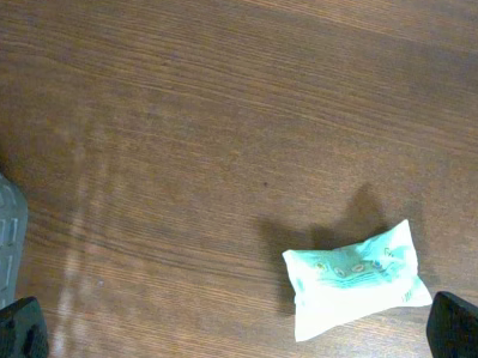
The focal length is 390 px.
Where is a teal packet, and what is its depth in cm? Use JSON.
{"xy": [356, 280], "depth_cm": 34.0}
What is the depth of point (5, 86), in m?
0.371
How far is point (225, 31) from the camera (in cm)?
38.7
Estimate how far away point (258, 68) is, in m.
0.386
